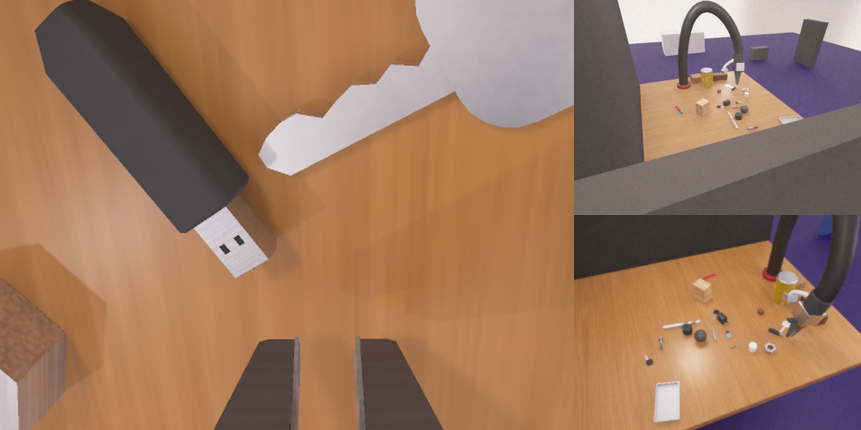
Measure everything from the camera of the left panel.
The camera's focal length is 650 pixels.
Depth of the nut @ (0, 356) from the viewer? approx. 13.5 centimetres
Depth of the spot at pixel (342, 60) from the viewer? approx. 10.0 centimetres
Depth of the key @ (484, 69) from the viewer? approx. 9.1 centimetres
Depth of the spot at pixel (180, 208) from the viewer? approx. 10.7 centimetres
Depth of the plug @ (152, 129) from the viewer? approx. 10.2 centimetres
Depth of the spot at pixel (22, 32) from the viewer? approx. 11.6 centimetres
